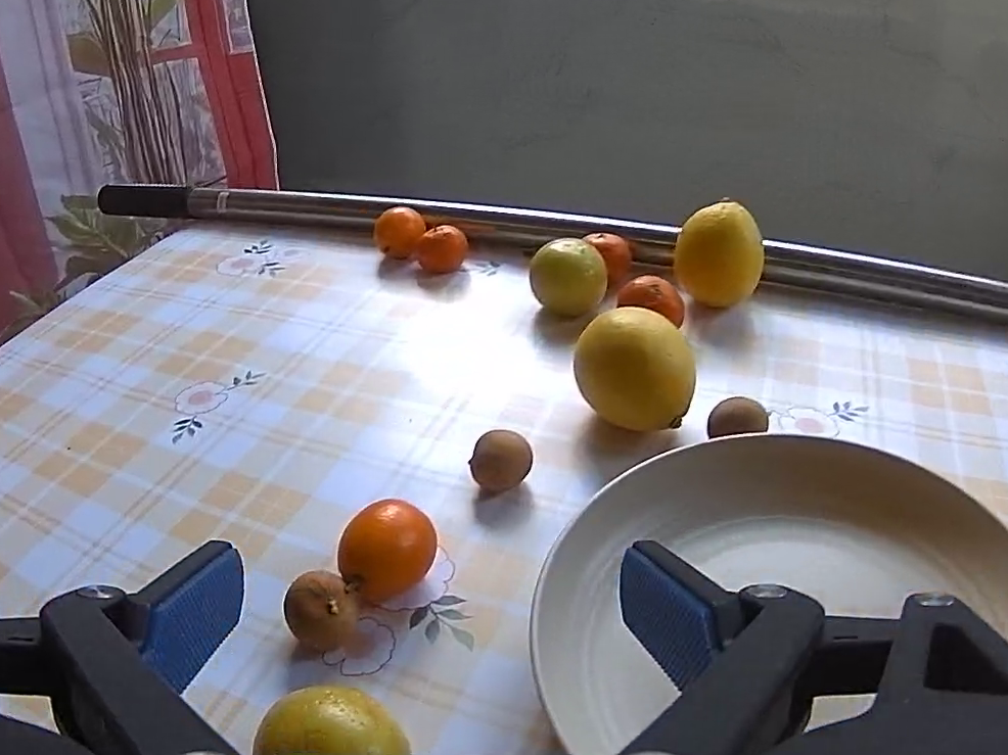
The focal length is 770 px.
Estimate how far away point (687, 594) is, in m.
0.102
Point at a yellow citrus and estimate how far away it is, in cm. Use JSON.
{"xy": [330, 721], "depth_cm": 19.3}
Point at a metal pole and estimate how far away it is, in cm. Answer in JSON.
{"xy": [890, 273], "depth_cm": 42.4}
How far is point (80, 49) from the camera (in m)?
0.820
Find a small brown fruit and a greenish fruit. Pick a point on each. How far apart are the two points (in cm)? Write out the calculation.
Small brown fruit: at (320, 610), depth ~ 25.6 cm
Greenish fruit: at (566, 276), depth ~ 43.8 cm
Gap across the image ~ 18.1 cm
Depth gap = 43.8 - 25.6 = 18.2 cm
Total distance = sqrt(gap across the image**2 + depth gap**2) = sqrt(18.1**2 + 18.2**2) = 25.7 cm
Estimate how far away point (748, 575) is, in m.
0.268
